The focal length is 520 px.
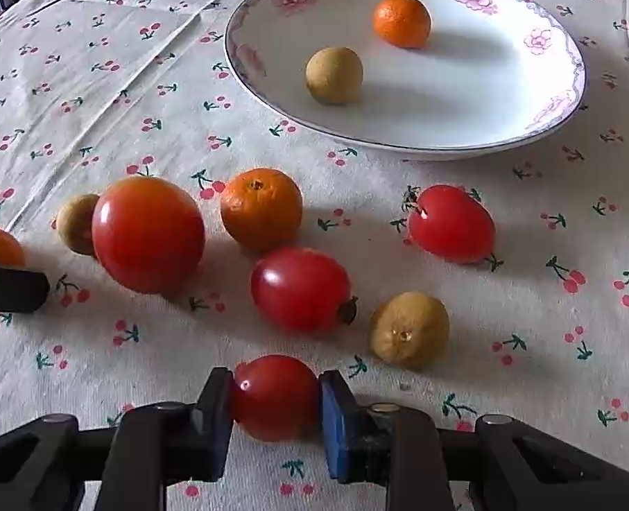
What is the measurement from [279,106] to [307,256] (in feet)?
0.278

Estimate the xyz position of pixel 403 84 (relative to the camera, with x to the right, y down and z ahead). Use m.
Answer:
(0.047, -0.088, 0.255)

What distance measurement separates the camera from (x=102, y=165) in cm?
23.6

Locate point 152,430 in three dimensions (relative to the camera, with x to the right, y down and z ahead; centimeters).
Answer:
(-2.8, 3.1, 8.4)

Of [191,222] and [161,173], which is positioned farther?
[161,173]

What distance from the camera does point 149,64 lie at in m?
0.285

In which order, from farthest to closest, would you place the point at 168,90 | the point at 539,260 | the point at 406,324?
the point at 168,90
the point at 539,260
the point at 406,324

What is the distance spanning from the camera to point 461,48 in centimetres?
27.3

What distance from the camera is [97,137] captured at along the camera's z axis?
248 millimetres

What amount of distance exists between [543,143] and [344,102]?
0.103 m

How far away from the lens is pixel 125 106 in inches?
10.31

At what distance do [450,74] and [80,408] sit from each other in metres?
0.238

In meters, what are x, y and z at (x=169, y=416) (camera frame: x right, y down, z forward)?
(-0.028, 0.032, 0.096)

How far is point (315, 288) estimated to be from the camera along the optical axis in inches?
6.65

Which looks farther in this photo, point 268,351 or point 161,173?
point 161,173

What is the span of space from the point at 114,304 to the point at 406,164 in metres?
0.141

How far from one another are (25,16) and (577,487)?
441mm

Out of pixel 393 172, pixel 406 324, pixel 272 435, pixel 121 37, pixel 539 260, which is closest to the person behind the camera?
pixel 272 435

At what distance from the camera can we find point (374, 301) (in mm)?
192

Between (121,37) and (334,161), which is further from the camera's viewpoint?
(121,37)

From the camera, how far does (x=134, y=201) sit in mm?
172

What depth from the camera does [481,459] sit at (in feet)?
0.278

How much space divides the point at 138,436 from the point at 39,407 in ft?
0.378
